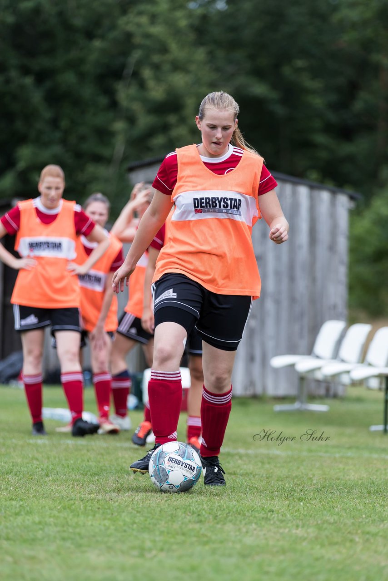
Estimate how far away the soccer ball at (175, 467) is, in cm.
768.0
